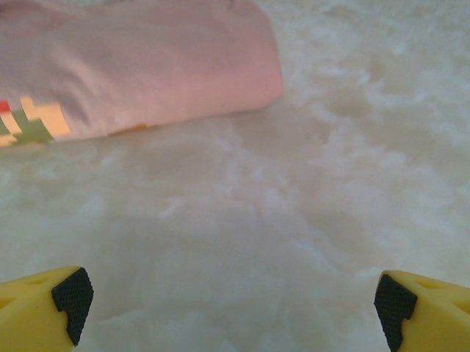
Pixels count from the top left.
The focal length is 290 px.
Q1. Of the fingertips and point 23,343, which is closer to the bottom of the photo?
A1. point 23,343

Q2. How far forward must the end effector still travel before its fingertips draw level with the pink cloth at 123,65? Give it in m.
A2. 0.13

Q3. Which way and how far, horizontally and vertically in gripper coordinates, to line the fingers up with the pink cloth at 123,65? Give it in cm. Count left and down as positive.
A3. (7, -6)

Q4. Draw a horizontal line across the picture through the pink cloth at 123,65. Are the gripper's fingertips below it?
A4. yes

